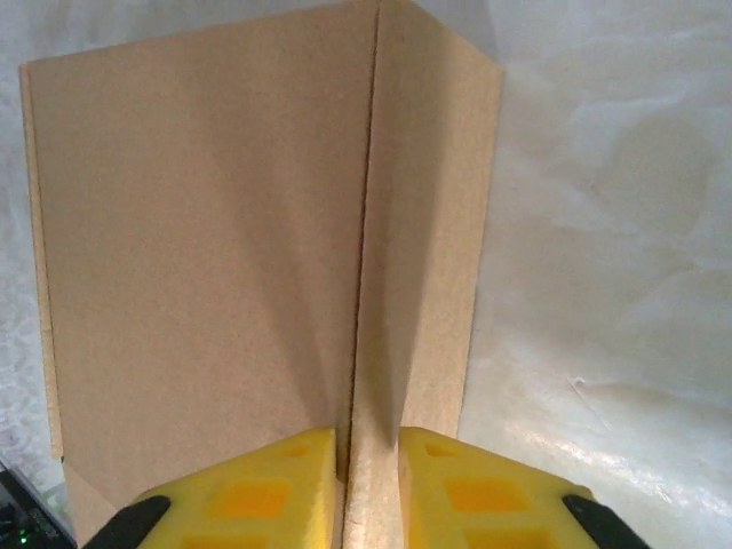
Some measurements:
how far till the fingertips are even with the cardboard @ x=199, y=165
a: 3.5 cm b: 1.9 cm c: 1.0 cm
a
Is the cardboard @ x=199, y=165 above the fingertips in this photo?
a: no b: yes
b
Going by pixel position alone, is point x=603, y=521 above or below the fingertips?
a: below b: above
a
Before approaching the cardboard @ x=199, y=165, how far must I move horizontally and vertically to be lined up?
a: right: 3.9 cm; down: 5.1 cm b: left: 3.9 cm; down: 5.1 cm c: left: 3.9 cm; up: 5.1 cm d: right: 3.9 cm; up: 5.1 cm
c
